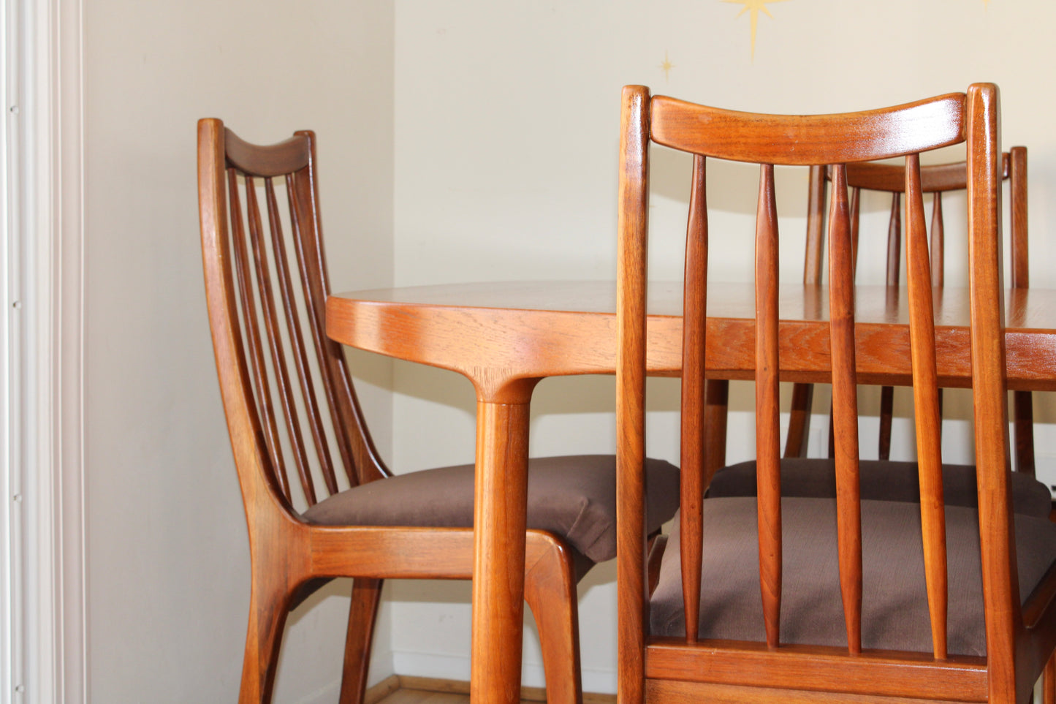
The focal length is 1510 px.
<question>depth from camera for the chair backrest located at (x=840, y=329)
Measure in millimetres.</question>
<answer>1410 mm</answer>
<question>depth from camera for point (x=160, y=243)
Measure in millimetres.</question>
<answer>2079 mm</answer>
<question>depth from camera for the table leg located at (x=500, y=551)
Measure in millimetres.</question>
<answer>1653 mm</answer>
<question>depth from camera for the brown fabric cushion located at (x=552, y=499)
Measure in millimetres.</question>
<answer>1823 mm</answer>
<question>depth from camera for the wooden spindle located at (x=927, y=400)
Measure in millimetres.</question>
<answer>1401 mm</answer>
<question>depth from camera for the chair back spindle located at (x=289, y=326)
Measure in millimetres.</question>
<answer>2071 mm</answer>
